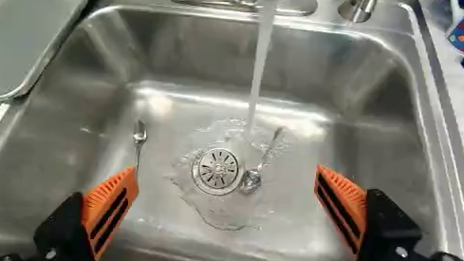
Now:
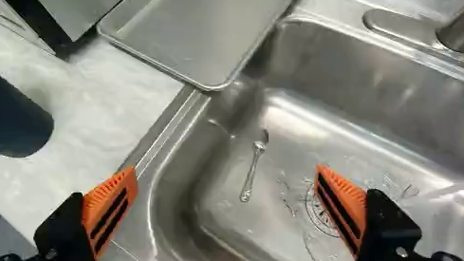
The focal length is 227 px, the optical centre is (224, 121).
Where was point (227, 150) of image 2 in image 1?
[105, 152]
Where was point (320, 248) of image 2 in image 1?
[212, 211]
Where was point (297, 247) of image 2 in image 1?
[191, 218]
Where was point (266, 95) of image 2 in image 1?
[132, 90]
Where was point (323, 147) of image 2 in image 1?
[198, 120]
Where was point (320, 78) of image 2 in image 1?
[166, 58]
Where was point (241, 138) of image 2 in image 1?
[117, 136]
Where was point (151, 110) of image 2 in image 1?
out of view
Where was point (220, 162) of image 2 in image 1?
[99, 166]
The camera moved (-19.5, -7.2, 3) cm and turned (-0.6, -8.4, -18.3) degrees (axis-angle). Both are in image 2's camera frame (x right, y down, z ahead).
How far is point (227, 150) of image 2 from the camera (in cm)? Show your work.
Match in image 1: (105, 152)
Lens distortion: small
With the camera's turn undone = (105, 152) rotated by (0.6, 8.4, 18.3) degrees = (141, 116)
Disparity in x = 141 - 227 = -86 px
Pixels from centre = 141 - 224 = -83 px
Depth = (focal length * move right - pixels from centre * move ahead) / disparity = (227 * (-19.5) - (-83) * 3) / (-86) = (-4426.5 - (-249)) / (-86) = -4177.5 / (-86) = 48.6 cm
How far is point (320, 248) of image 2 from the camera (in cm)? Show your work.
Match in image 1: (212, 211)
Lens distortion: small
With the camera's turn undone = (212, 211) rotated by (0.6, 8.4, 18.3) degrees = (218, 205)
Disparity in x = 218 - 320 = -102 px
Pixels from centre = 218 - 224 = -6 px
Depth = (focal length * move right - pixels from centre * move ahead) / disparity = (227 * (-19.5) - (-6) * 3) / (-102) = (-4426.5 - (-18)) / (-102) = -4408.5 / (-102) = 43.2 cm
